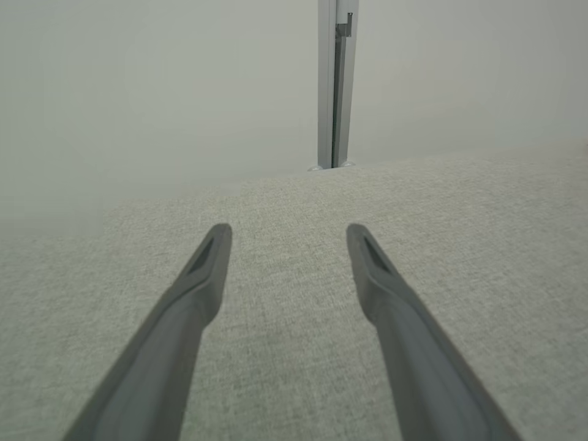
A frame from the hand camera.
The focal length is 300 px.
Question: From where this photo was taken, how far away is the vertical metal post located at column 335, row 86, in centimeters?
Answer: ~53.4 centimeters

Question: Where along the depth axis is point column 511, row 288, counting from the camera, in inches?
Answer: ~5.7 inches

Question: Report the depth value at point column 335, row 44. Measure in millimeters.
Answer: ~494 millimeters

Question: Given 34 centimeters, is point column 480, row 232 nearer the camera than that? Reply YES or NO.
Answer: YES

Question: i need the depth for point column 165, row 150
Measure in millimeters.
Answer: ~512 millimeters

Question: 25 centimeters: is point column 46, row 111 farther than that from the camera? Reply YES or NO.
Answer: YES

